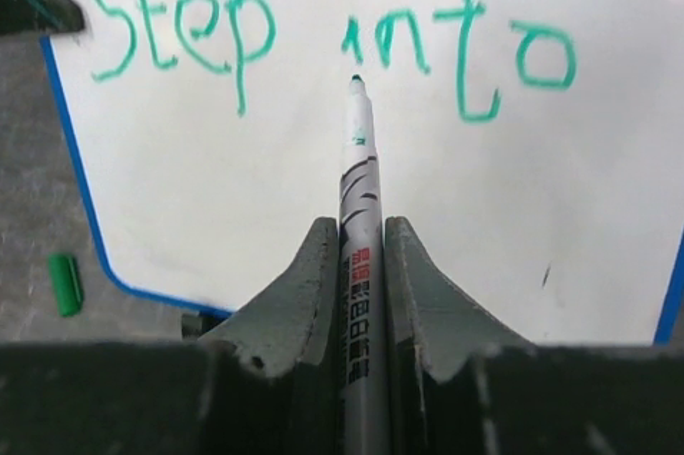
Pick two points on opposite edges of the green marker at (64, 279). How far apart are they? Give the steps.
Physical size ≈ 4.1 cm
Edges: (59, 253), (72, 314)
Apparent size = √((72 − 59)² + (314 − 253)²) = 62 px
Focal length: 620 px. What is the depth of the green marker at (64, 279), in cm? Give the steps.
Depth = focal length × physical size ÷ apparent size = 620 × 4.1 ÷ 62 = 41.0 cm
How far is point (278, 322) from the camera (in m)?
0.081
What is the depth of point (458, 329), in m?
0.079
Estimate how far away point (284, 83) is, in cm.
26.7
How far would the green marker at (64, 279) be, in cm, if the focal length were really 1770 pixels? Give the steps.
Depth = focal length × physical size ÷ apparent size = 1770 × 4.1 ÷ 62 = 117.0 cm
